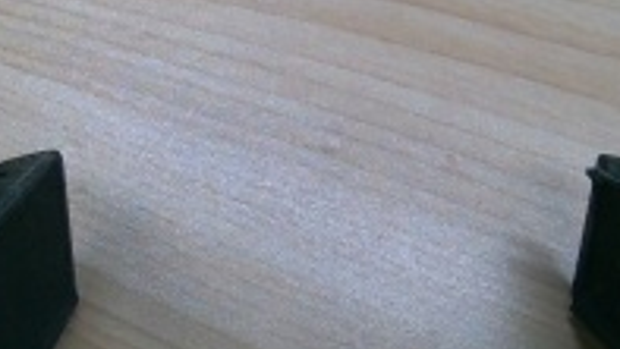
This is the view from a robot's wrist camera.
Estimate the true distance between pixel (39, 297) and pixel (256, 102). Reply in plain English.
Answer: Somewhere around 5.3 cm.
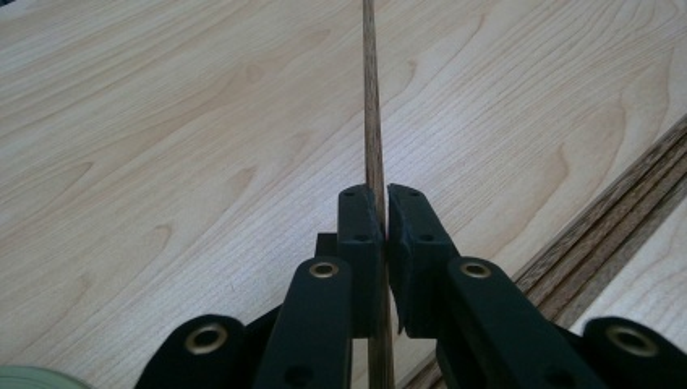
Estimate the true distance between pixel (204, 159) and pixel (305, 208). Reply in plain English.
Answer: Somewhere around 6.4 cm.
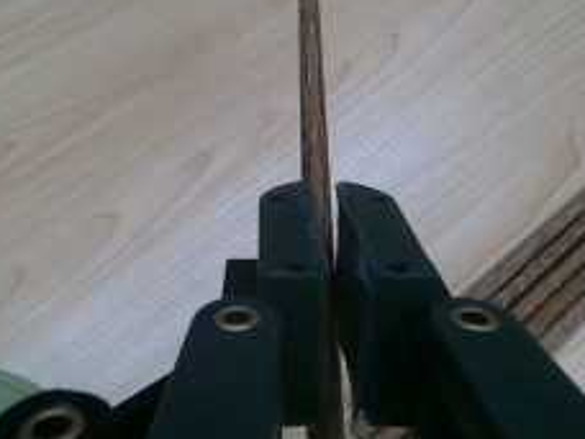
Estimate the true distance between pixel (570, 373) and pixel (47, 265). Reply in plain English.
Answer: Somewhere around 20.2 cm.
